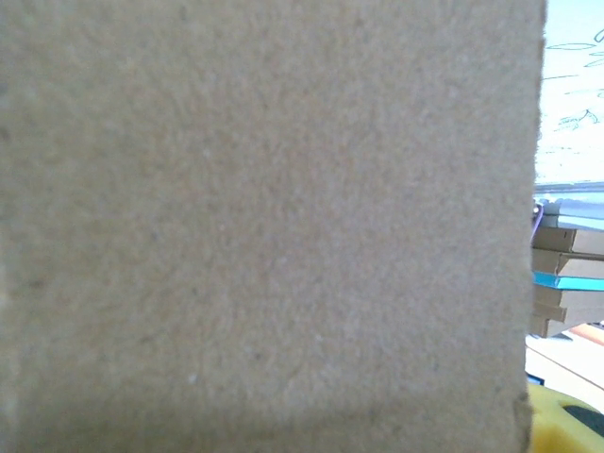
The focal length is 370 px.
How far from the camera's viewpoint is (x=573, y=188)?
375mm

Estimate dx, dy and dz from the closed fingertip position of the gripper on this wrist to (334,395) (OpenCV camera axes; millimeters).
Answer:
(3, -13, -44)

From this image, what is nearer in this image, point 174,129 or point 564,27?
point 174,129

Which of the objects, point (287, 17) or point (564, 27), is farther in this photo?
point (564, 27)

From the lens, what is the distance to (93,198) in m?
0.041

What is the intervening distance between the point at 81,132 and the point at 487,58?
0.052 m

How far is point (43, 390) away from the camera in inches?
1.60

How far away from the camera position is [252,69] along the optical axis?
1.74 inches

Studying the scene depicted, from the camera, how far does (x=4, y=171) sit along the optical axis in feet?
0.125

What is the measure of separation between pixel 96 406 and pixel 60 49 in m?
0.040

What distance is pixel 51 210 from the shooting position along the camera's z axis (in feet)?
0.131

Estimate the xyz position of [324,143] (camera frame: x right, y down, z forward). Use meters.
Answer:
(0.002, -0.010, 0.047)

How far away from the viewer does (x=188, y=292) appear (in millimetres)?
44

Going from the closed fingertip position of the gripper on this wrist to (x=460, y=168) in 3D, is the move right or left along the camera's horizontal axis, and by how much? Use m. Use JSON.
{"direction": "right", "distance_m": 0.021}

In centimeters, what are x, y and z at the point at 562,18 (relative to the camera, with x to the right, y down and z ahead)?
(6.2, -4.9, 8.7)

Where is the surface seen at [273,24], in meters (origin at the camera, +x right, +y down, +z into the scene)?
(-0.004, -0.024, 0.044)

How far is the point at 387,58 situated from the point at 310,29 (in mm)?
11

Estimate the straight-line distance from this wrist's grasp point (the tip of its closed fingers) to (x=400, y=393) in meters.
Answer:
0.045

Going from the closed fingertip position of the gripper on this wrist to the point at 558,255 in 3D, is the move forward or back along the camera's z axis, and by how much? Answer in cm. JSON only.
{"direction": "forward", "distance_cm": 69.2}

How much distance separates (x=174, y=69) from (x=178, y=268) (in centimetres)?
2.3

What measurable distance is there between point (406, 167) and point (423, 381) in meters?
0.030

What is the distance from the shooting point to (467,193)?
52 mm

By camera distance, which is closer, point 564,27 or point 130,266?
point 130,266

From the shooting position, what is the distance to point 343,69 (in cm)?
4.7
